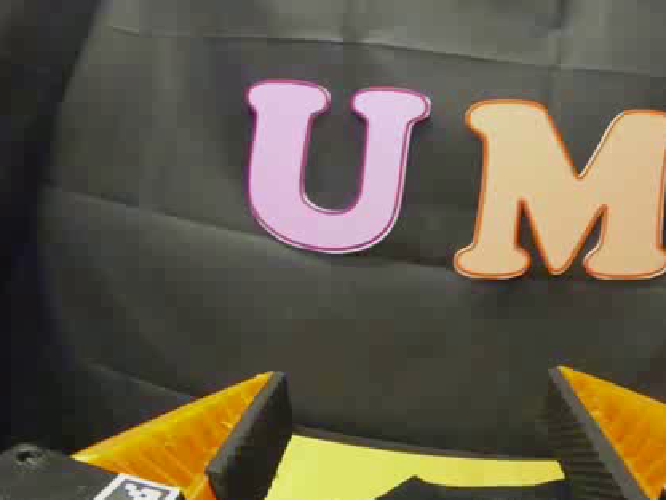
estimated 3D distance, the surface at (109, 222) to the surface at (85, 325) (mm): 217
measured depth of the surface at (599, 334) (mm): 649
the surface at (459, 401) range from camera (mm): 706
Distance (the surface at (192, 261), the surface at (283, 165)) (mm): 226
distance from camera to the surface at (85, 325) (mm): 835
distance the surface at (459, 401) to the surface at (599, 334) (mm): 230
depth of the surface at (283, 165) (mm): 755
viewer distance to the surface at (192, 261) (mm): 785
